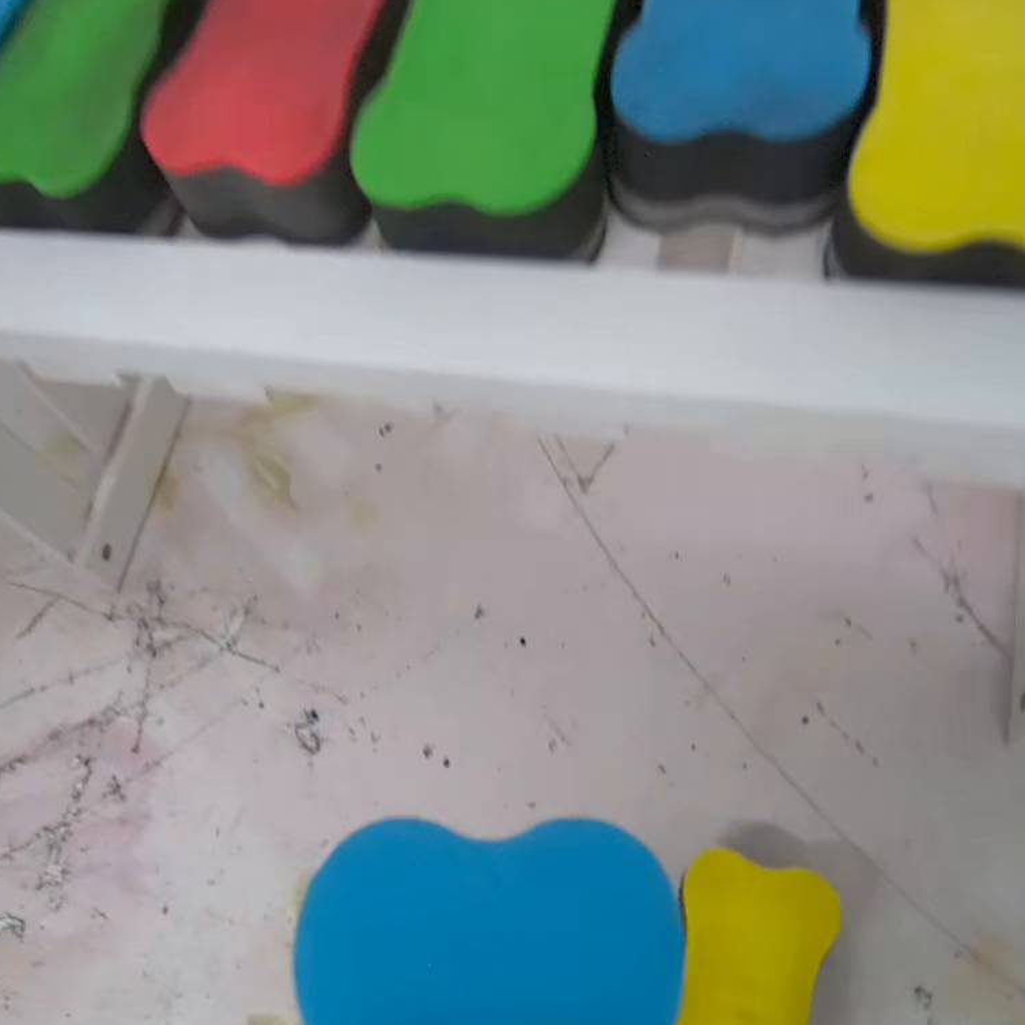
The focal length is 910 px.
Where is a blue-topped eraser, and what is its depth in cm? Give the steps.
Location: (741, 72)
Endpoints: (632, 26), (873, 41)
Span in pixels = √((873 - 632)² + (41 - 26)²) = 241 px
Actual span ≈ 3.6 cm
Depth = focal length × actual span / span in pixels = 910 × 3.6 / 241 = 13.6 cm
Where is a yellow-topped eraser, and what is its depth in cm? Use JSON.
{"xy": [1003, 152], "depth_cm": 12.2}
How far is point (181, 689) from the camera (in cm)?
29.6
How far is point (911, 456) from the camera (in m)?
0.131
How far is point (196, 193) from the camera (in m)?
0.158
